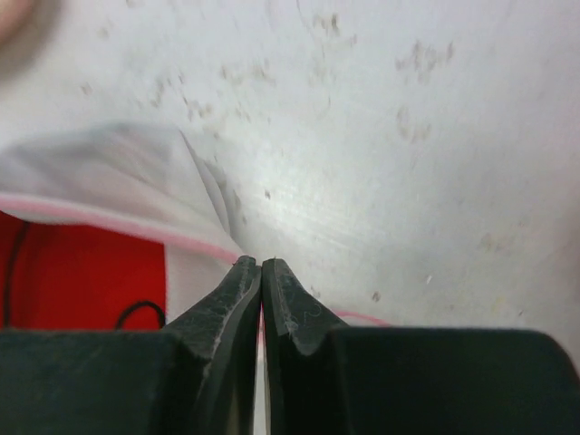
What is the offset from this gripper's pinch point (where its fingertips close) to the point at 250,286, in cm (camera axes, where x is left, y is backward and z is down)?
(0.0, 3.8, 0.2)

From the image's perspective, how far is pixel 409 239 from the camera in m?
0.25

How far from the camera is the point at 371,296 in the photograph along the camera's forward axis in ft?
0.80

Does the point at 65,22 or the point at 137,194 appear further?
the point at 65,22

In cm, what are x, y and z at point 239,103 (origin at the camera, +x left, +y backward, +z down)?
(3.5, -27.4, -8.0)

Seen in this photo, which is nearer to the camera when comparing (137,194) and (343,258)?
(137,194)

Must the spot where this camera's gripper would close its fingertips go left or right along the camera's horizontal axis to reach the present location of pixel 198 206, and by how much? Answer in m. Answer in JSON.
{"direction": "left", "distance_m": 0.036}

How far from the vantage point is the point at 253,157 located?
267 mm

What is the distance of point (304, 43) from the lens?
0.28 m

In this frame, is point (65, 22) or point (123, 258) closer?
point (123, 258)

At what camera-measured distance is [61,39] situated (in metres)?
0.30

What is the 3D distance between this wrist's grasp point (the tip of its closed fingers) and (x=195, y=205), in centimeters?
6.9

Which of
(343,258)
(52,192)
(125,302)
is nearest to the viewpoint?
(52,192)

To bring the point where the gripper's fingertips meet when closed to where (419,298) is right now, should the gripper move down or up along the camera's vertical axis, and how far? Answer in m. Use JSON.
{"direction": "down", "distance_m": 0.031}

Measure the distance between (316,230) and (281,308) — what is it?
163mm

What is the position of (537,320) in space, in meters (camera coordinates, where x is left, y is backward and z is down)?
(-0.142, -0.232, 0.059)

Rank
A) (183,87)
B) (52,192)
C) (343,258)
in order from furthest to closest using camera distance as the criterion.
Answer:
(183,87)
(343,258)
(52,192)

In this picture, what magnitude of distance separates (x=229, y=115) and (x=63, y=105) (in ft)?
0.44

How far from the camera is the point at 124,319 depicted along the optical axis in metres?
0.21

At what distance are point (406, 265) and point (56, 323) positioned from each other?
0.659 ft

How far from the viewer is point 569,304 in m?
0.23

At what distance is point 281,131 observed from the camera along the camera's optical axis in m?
0.27

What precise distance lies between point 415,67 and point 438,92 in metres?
0.02

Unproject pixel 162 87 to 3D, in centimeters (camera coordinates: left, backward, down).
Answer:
(9.4, -28.3, -9.5)

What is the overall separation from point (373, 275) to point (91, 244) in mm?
165

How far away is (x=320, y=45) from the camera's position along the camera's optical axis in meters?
0.27
